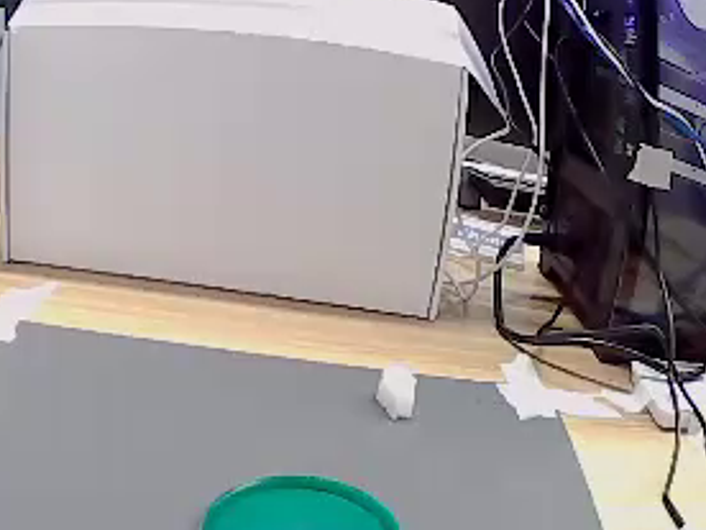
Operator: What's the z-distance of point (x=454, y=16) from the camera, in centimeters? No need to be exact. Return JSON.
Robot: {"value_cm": 51}
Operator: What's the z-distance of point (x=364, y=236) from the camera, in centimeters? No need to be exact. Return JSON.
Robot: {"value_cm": 53}
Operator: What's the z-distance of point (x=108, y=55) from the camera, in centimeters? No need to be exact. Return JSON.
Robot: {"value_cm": 48}
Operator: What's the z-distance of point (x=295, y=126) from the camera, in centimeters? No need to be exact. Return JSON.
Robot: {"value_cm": 50}
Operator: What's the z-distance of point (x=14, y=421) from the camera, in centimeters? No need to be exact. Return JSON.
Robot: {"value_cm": 34}
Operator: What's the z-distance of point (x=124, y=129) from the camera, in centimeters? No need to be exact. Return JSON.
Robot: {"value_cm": 50}
